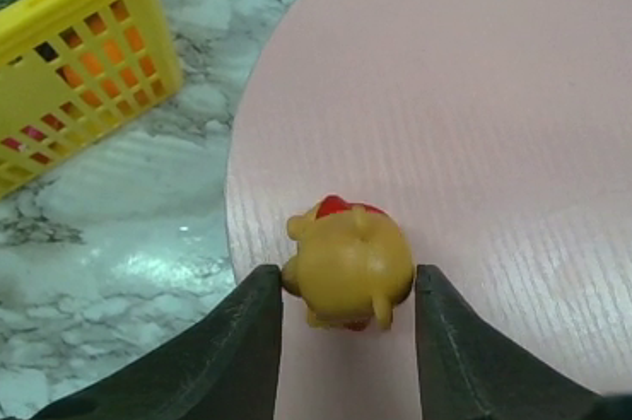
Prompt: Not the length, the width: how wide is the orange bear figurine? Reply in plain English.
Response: The orange bear figurine is approximately 2.7 centimetres in width.

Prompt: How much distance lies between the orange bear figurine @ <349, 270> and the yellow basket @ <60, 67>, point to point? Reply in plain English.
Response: The direct distance between the orange bear figurine @ <349, 270> and the yellow basket @ <60, 67> works out to 33.8 centimetres.

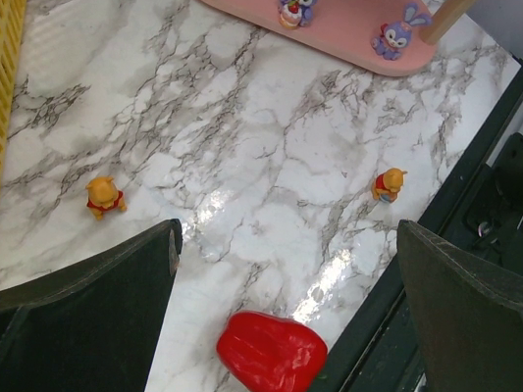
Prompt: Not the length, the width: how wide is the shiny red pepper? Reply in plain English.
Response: The shiny red pepper is approximately 8.7 centimetres in width.

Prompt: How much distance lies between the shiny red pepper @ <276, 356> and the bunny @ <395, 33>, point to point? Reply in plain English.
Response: The direct distance between the shiny red pepper @ <276, 356> and the bunny @ <395, 33> works out to 39.6 centimetres.

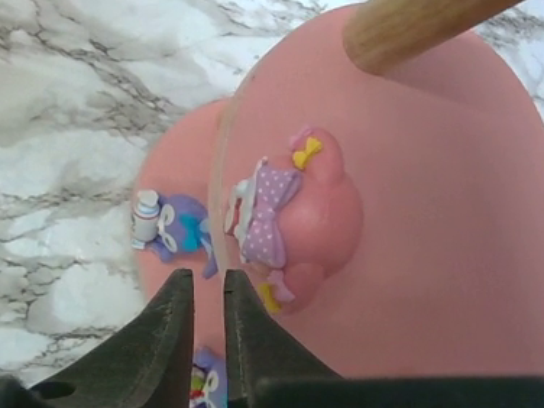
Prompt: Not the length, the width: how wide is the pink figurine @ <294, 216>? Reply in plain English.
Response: The pink figurine @ <294, 216> is approximately 4.1 centimetres in width.

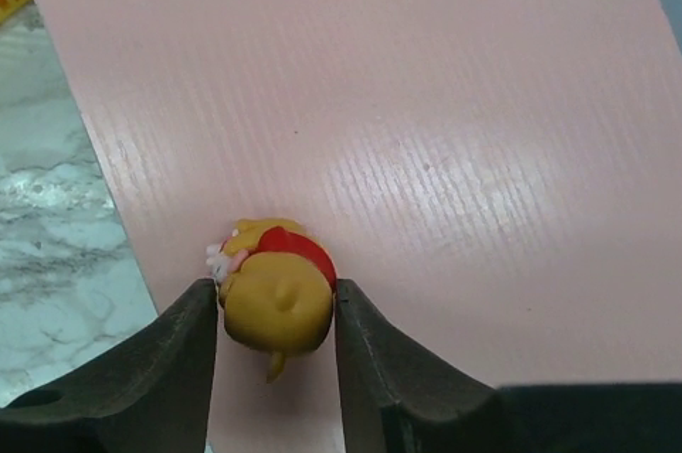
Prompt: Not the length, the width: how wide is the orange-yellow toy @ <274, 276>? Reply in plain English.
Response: The orange-yellow toy @ <274, 276> is approximately 3.3 centimetres in width.

